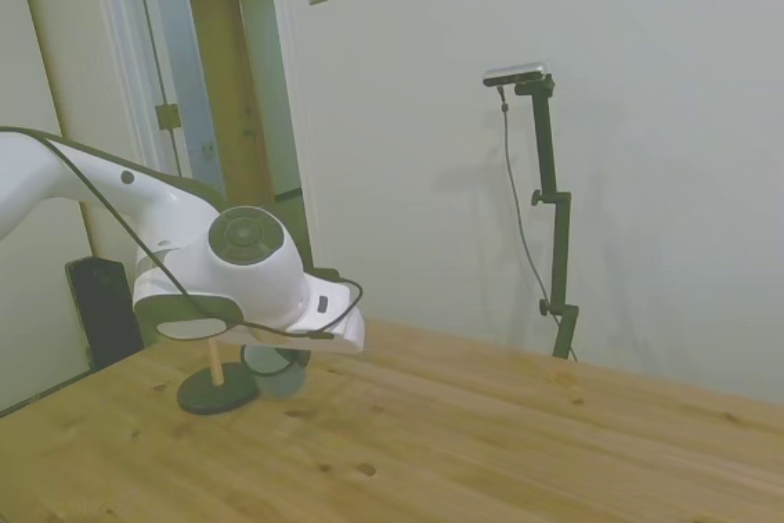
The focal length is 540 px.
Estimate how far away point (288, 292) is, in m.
0.555
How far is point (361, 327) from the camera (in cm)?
66.9
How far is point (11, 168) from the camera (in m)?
0.433
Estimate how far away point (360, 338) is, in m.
0.661
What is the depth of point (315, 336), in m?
0.625
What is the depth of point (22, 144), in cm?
45.9
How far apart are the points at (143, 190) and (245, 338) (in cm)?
23.7
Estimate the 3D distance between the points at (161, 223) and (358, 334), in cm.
26.3
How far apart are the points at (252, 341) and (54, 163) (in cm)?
32.9
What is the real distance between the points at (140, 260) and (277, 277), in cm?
14.9
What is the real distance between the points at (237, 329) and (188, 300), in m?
0.169
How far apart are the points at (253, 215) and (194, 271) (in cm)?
7.8
